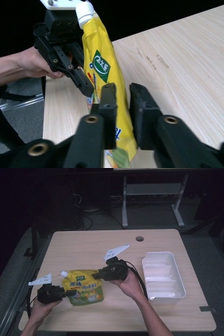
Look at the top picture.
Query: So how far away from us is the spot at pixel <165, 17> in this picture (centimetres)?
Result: approx. 65.1 centimetres
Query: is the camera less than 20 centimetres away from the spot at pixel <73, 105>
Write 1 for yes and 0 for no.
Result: 0
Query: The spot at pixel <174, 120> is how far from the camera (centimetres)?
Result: approx. 7.0 centimetres
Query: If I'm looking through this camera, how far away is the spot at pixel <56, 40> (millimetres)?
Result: approx. 256 millimetres
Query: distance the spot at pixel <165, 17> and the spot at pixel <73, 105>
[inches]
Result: approx. 22.1 inches
